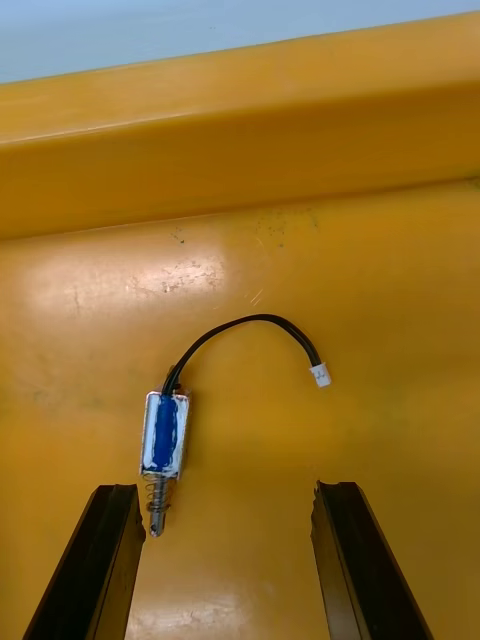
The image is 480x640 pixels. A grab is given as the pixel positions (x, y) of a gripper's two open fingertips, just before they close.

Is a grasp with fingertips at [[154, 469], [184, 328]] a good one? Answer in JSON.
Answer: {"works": false, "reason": "finger_hits_object"}

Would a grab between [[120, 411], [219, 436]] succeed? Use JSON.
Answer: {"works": true}

